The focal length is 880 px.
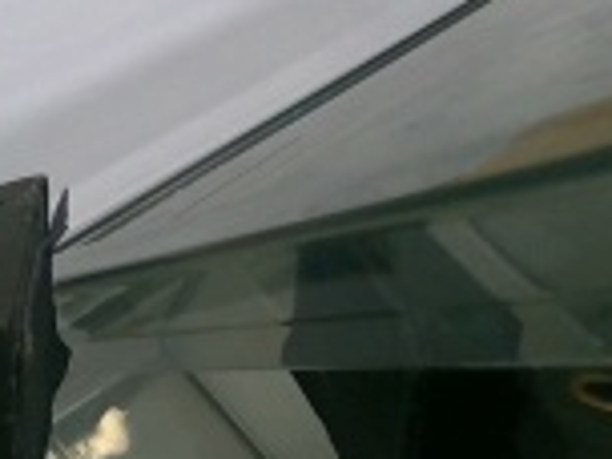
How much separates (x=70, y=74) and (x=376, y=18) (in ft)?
0.348

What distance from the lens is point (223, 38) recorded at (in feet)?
0.857

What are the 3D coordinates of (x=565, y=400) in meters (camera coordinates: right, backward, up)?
(0.021, -0.080, -0.014)

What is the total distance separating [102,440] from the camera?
179mm

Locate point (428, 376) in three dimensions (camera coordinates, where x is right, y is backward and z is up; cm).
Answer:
(1.1, -8.4, -1.3)

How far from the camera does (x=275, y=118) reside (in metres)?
0.245

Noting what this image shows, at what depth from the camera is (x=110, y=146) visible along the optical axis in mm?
224

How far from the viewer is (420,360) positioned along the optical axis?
84mm

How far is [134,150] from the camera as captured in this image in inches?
8.87

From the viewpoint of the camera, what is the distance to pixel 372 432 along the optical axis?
93mm

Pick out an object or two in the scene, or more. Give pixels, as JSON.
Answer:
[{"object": "lid", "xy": [525, 138]}]

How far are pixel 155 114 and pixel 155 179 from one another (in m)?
0.022

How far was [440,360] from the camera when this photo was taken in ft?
0.271

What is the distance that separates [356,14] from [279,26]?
0.094ft

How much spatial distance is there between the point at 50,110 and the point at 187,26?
2.20 inches
